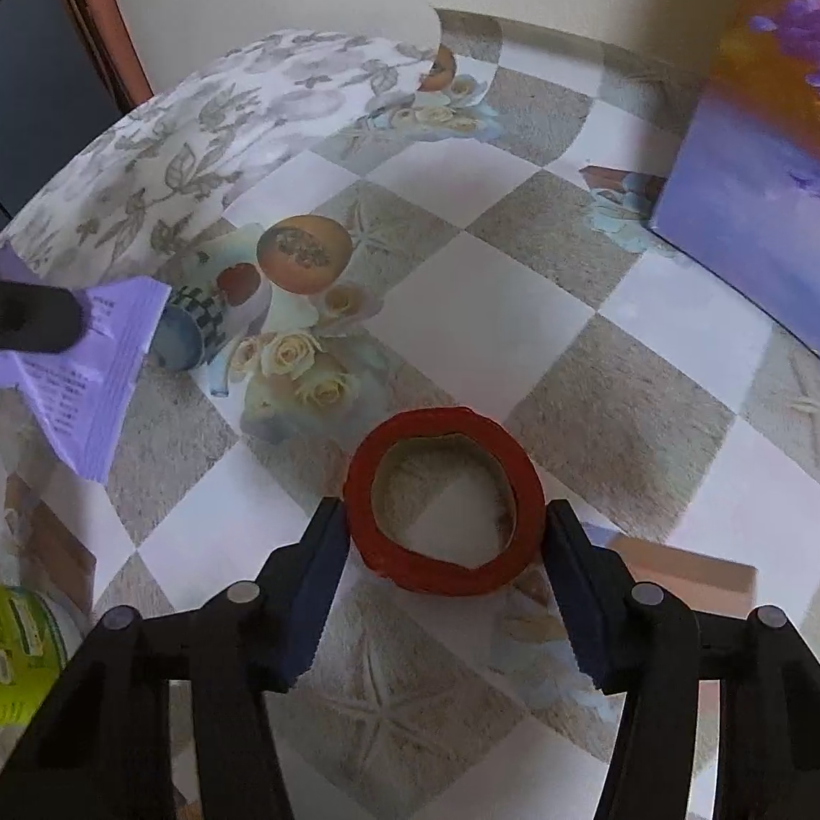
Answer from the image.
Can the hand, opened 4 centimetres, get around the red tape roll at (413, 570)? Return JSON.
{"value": false}

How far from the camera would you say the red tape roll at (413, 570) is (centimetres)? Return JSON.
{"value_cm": 10.9}

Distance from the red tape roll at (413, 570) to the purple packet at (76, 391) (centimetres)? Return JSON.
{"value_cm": 10.9}

